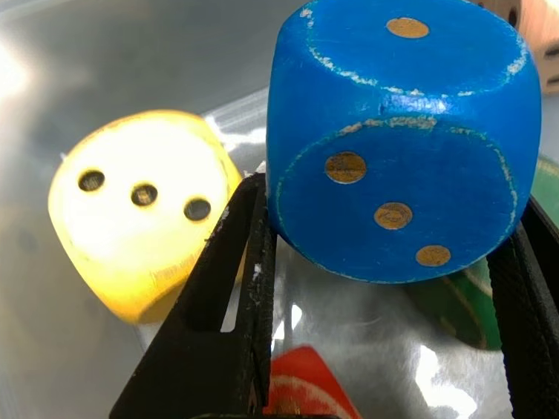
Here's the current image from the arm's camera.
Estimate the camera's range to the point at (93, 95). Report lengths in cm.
The camera is 16.8 centimeters from the point at (93, 95).
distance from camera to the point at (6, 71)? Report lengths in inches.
6.0 inches or so.
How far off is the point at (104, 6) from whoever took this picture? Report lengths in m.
About 0.148 meters.
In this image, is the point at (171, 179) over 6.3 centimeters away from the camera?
Yes
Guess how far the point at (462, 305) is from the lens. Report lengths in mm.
Looks like 140 millimeters.
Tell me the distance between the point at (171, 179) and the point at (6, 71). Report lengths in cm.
They're about 6.0 centimeters apart.
